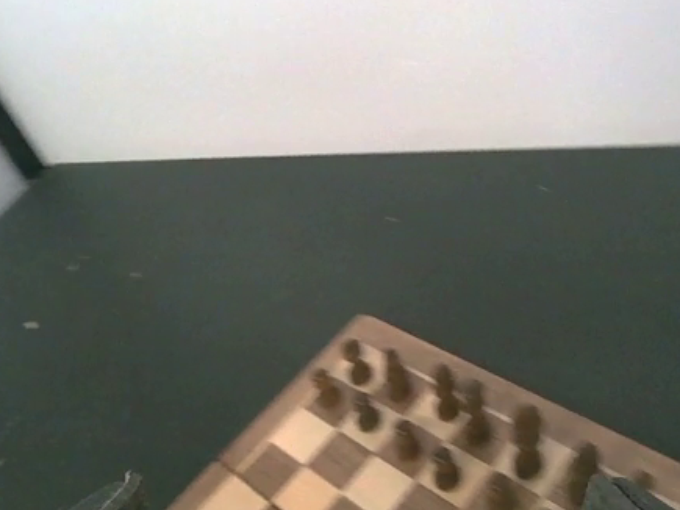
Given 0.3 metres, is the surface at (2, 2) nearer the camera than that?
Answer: no
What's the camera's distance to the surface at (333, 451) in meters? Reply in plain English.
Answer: About 0.358 metres.
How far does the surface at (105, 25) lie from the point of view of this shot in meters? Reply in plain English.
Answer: Somewhere near 0.690 metres.
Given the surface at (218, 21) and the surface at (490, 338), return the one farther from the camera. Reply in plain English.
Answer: The surface at (218, 21) is more distant.
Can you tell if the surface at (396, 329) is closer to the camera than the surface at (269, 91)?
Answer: yes
